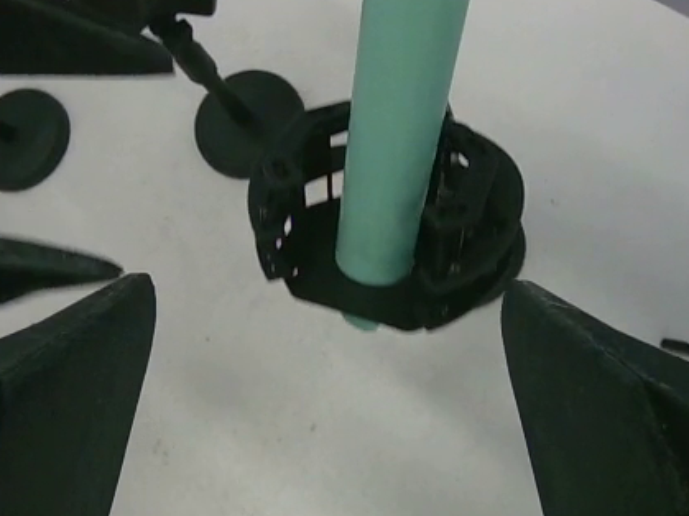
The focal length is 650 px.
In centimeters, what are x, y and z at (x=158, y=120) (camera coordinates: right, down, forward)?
(-18.9, -14.0, 64.8)

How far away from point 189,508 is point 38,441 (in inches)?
19.86

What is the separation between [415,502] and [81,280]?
0.40m

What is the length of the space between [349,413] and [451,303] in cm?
31.9

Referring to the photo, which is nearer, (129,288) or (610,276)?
(129,288)

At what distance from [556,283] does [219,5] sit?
1.437ft

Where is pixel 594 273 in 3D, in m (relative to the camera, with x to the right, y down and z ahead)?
(0.201, 0.012, 0.523)

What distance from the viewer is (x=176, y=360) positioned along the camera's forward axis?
58.6 centimetres

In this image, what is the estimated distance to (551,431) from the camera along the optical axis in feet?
0.38

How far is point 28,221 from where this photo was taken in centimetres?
65.5

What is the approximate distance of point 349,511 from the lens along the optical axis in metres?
0.53

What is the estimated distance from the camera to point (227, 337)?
580 mm

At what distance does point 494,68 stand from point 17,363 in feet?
1.82

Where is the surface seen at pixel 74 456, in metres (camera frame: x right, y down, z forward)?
(-0.043, 0.032, 0.106)

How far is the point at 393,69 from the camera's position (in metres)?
0.20

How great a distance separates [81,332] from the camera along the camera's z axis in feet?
0.35

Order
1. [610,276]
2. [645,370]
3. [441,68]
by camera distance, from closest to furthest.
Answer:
[645,370]
[441,68]
[610,276]

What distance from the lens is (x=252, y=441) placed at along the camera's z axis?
21.86 inches

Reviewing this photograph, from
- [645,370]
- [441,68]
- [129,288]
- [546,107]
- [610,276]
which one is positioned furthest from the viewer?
[546,107]

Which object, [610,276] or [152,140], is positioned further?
[152,140]

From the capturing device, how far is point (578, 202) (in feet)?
1.77

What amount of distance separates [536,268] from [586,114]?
0.14 m

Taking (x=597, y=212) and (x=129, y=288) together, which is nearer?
(x=129, y=288)
